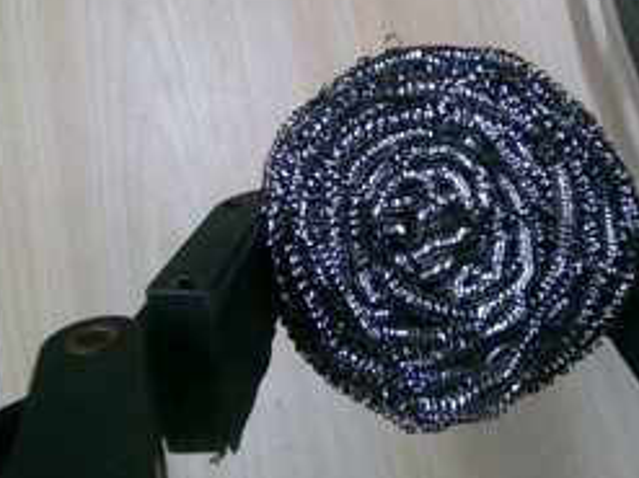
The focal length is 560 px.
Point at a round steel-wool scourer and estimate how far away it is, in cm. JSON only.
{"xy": [456, 226], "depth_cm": 6.6}
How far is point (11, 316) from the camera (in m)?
0.192
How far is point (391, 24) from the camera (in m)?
0.194
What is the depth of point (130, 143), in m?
0.196
